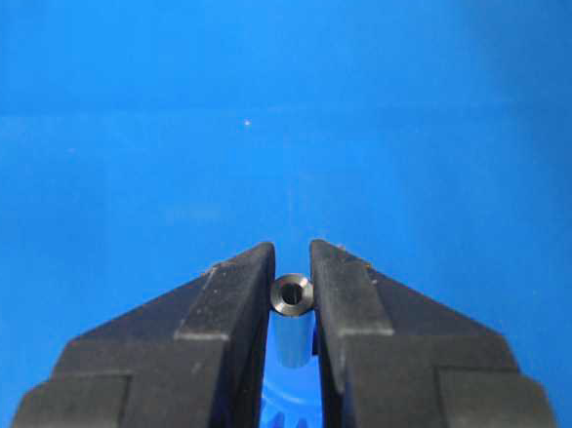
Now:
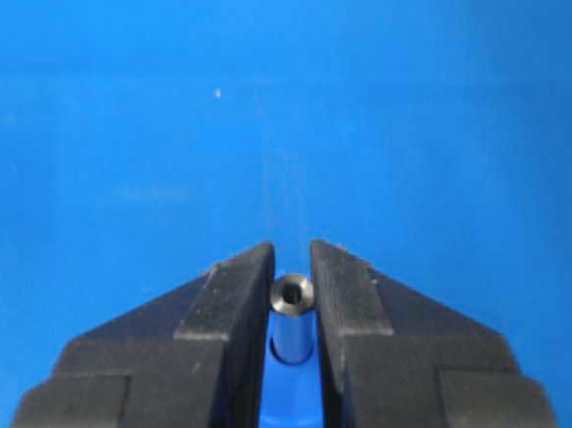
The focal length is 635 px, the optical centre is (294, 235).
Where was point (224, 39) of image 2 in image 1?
[249, 74]
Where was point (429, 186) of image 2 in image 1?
[436, 201]
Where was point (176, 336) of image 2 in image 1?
on the gripper
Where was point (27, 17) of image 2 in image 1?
[77, 62]
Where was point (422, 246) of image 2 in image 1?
[430, 254]
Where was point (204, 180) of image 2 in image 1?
[235, 202]
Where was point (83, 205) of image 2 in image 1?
[131, 226]
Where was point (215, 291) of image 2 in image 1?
on the gripper
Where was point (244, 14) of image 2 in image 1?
[267, 50]
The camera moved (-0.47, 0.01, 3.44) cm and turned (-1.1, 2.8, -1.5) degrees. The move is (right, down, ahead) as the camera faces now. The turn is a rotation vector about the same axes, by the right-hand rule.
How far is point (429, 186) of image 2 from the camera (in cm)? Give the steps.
Match in image 1: (436, 201)
Lens distortion: small
Without the rotation = (436, 201) rotated by (1.1, -2.8, 1.5) degrees = (405, 192)
Parallax in x = 405 − 429 = -24 px
Pixels from centre = 405 − 294 = 111 px
Depth = (focal length × move right − pixels from centre × move ahead) ÷ parallax = (635 × (-0.47) − 111 × 3.44) ÷ (-24) = (-298.45 − 381.84) ÷ (-24) = -680.29 ÷ (-24) = 28.3 cm
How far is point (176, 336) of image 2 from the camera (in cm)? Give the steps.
Match in image 1: it moves with the camera, so can't triangulate
Depth ≈ 9.1 cm
